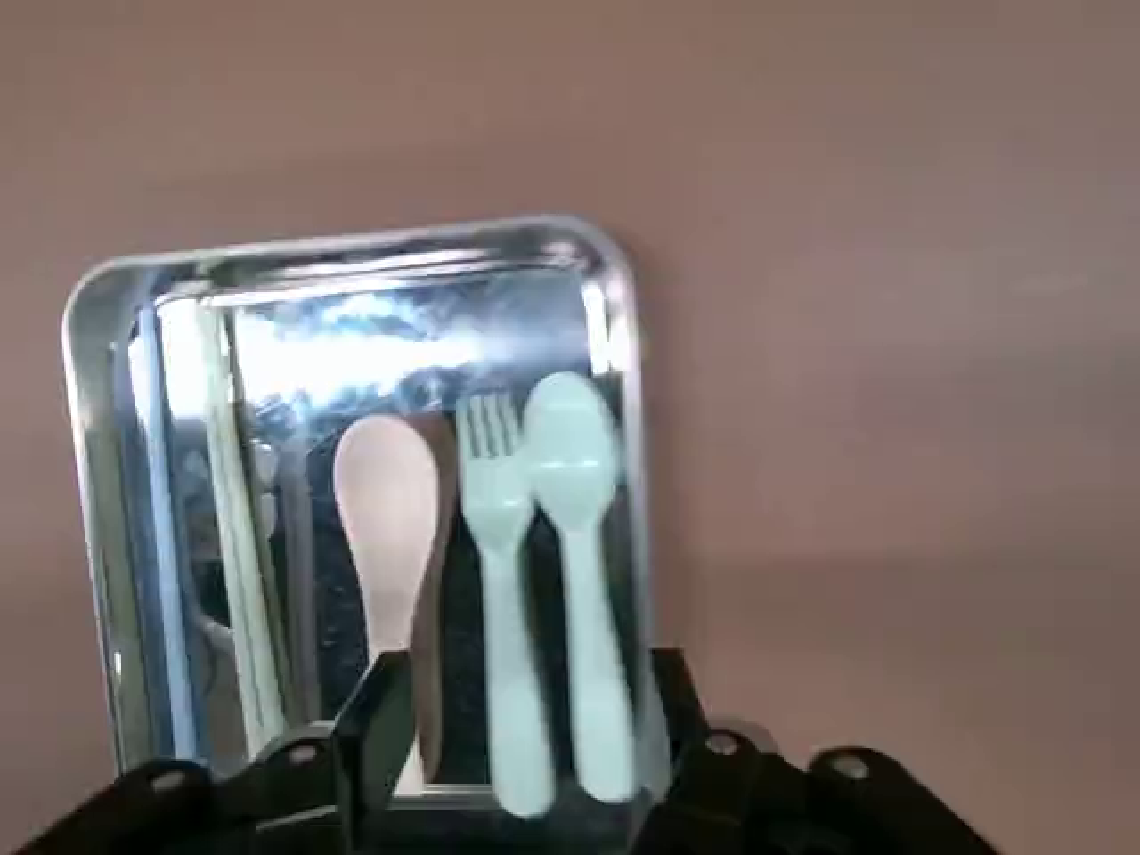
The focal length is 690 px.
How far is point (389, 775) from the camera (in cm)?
13.2
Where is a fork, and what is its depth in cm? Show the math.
Pixel: (496, 499)
Edge pixels: (485, 394), (531, 814)
Apparent span = √((531 − 485)² + (814 − 394)²) = 423 px
Physical span ≈ 15.7 cm
Depth = focal length × physical span ÷ apparent span = 690 × 15.7 ÷ 423 = 25.6 cm
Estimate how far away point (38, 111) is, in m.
0.270
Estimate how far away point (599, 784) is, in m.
0.253
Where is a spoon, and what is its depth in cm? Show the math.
Pixel: (567, 423)
Edge pixels: (561, 372), (622, 801)
Apparent span = √((622 − 561)² + (801 − 372)²) = 433 px
Physical span ≈ 15.9 cm
Depth = focal length × physical span ÷ apparent span = 690 × 15.9 ÷ 433 = 25.3 cm
